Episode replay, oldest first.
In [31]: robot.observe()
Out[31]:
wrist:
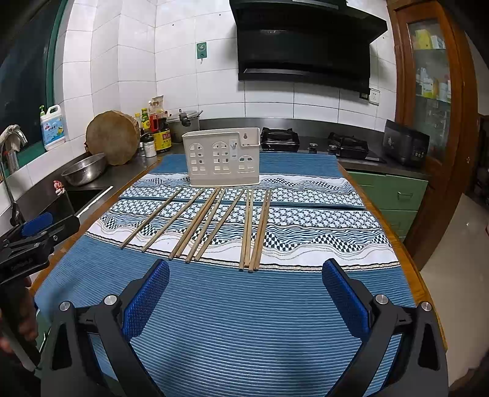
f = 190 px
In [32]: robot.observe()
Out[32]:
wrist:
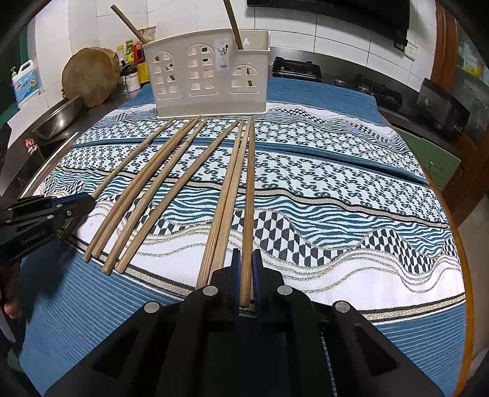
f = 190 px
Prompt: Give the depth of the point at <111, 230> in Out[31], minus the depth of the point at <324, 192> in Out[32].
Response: 18.4 cm

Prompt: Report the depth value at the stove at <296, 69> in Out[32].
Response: 60.7 cm

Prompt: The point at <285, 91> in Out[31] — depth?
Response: 105.5 cm

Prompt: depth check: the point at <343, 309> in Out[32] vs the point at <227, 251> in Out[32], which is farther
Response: the point at <227, 251> in Out[32]

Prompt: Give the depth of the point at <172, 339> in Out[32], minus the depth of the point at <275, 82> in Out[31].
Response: -97.8 cm

